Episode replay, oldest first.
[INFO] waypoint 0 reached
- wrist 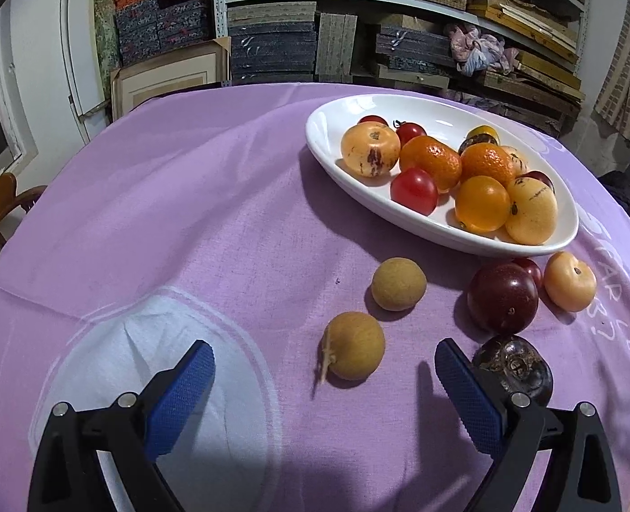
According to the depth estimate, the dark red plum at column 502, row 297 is 10.9 cm from the camera.
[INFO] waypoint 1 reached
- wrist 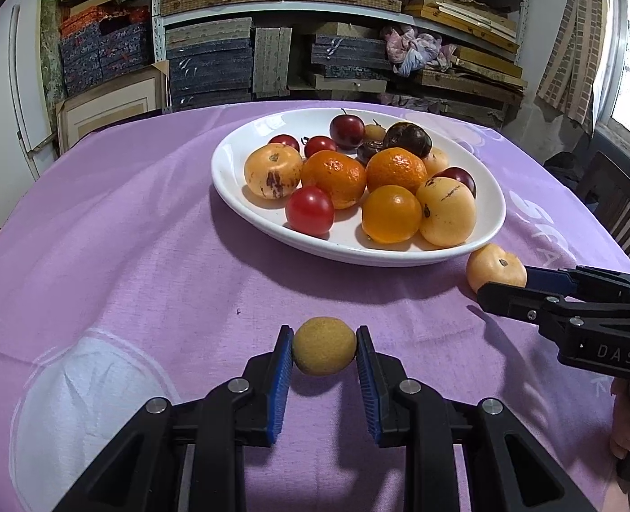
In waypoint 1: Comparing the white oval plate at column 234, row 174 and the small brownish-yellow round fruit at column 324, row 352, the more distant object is the white oval plate.
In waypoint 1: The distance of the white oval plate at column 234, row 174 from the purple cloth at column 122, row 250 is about 11.1 cm.
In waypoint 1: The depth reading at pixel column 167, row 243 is 18.3 cm.
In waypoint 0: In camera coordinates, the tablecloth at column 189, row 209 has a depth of 19.3 cm.
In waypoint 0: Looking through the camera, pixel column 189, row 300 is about 13.8 cm away.
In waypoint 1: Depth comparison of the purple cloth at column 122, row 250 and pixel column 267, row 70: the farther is pixel column 267, row 70.
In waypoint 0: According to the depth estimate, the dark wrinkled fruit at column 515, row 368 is 9.6 cm from the camera.
